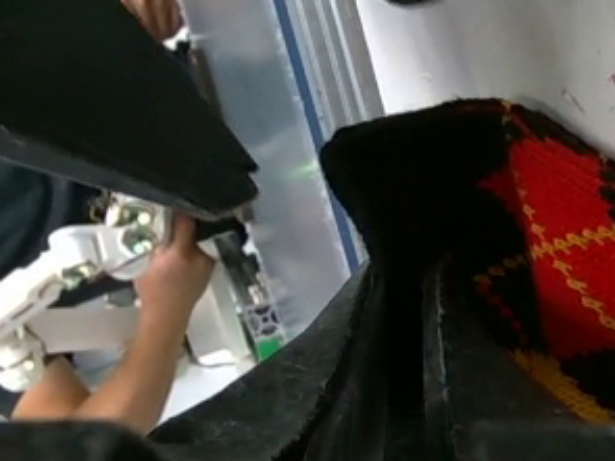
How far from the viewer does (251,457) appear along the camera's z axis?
0.226ft

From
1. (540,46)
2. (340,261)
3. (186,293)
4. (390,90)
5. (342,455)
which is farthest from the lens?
(186,293)

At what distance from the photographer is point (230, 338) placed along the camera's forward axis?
1.076 m

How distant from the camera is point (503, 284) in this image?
0.447 feet

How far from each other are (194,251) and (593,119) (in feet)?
3.424

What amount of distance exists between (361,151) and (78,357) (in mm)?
1034

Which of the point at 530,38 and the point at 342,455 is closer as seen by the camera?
the point at 342,455

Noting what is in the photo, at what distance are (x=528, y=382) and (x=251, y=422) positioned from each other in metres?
0.030

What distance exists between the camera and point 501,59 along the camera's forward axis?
0.143m

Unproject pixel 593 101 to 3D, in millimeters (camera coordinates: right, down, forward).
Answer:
(42, -19, 116)

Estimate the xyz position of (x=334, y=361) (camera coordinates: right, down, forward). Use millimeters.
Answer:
(4, 16, 102)

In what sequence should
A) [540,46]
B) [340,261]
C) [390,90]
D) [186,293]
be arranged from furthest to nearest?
[186,293] > [340,261] > [390,90] > [540,46]

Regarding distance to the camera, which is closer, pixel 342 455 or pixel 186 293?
pixel 342 455

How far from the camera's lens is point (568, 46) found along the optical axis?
0.118 m

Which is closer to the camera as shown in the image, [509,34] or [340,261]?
[509,34]

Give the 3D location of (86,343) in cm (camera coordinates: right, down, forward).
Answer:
(-27.5, 14.1, 110.5)

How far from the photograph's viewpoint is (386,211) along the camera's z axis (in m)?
0.142

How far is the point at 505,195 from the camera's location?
5.31 inches

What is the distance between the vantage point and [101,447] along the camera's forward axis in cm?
4.3

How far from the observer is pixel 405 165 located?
0.457ft

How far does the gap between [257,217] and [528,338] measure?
21.55 inches

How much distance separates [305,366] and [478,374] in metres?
0.020

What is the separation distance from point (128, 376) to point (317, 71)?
0.816 meters
